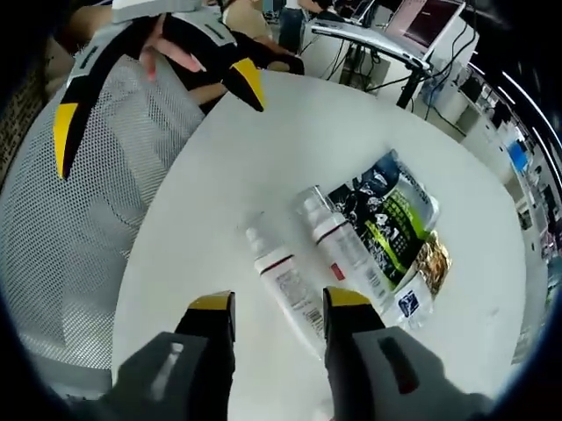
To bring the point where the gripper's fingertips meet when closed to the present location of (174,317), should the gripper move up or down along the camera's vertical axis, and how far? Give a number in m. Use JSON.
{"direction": "down", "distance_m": 0.037}

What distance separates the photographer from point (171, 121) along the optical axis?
0.199m

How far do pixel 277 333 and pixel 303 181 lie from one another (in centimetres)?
14.8

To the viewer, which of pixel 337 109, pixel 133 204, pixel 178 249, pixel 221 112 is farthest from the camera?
pixel 337 109

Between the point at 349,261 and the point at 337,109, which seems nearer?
the point at 349,261

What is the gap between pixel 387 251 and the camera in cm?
15.9

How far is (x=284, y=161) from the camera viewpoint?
0.656ft

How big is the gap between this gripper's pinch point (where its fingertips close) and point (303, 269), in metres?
0.024

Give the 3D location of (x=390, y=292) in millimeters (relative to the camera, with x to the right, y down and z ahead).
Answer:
(90, 68, 119)

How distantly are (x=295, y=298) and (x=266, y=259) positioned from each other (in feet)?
0.112

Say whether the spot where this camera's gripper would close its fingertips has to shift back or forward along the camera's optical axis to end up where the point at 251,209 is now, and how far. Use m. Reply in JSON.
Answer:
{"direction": "forward", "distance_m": 0.043}

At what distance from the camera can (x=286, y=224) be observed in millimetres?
167

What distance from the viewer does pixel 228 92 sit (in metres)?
0.266

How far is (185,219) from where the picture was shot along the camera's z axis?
0.527 feet

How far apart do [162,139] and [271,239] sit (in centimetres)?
19.6

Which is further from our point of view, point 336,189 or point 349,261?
point 336,189

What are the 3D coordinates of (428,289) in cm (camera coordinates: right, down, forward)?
(16.5, 9.0, 14.1)

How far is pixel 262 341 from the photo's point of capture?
0.120 metres

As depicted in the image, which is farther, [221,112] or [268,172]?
[221,112]

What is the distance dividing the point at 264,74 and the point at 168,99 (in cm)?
22.4

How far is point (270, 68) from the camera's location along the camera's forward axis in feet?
1.935

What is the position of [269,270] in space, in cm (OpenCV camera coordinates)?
(-0.7, 4.2, 12.1)

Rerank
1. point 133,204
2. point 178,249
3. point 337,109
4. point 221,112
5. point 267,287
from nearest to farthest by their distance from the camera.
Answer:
point 267,287
point 178,249
point 133,204
point 221,112
point 337,109

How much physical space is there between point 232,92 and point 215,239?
0.426 ft

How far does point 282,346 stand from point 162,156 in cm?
25.4

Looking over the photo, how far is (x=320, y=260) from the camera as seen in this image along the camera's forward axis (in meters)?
0.154

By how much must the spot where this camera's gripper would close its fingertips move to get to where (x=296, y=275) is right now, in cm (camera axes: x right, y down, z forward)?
(0.0, -1.0, -0.7)
